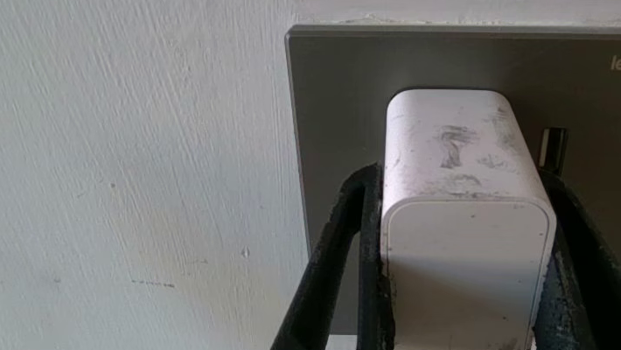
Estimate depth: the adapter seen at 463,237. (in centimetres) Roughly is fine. Somewhere near 9 centimetres.
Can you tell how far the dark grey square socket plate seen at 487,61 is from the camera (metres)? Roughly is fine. 0.12 metres or so.
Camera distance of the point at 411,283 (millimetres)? Estimated at 100 millimetres.
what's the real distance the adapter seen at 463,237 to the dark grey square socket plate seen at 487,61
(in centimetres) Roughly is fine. Around 5 centimetres.
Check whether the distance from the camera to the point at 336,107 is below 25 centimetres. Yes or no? Yes.
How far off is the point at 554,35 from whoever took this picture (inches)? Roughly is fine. About 5 inches.
